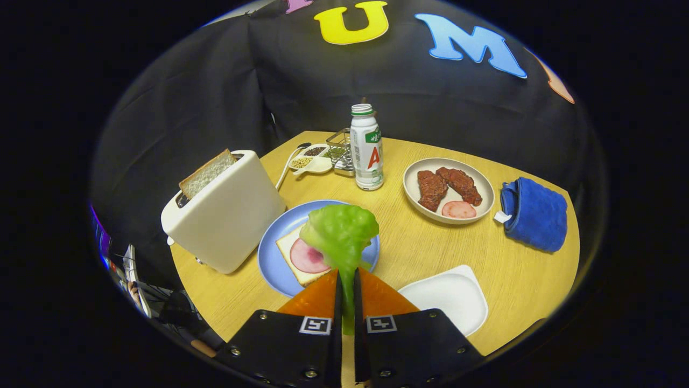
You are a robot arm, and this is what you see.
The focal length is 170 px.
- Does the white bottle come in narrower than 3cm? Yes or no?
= No.
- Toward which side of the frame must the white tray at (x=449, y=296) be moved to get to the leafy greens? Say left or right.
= left
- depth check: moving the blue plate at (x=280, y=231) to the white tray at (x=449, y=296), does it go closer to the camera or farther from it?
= closer
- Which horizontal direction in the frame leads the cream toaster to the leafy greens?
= right
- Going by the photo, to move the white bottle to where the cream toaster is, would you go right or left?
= left
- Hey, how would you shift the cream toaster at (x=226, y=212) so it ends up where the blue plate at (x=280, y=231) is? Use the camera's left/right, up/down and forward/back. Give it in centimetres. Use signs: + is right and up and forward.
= 6.5, -4.8, 8.0
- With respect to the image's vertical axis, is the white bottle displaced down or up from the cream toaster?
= up
